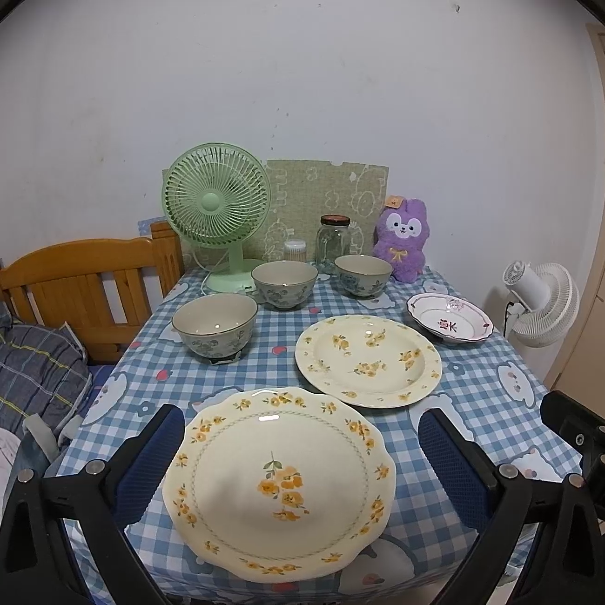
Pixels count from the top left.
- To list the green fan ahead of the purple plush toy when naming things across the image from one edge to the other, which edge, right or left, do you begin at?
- left
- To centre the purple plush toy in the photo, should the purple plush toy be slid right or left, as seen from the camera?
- left
